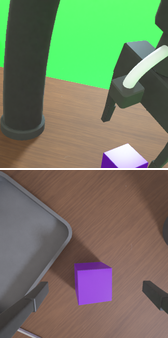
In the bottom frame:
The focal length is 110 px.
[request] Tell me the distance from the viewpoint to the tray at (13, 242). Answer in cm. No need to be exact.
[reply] Its depth is about 20 cm.
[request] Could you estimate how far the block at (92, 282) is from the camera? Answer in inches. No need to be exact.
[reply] Maybe 7 in.
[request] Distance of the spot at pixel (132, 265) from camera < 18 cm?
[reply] No.
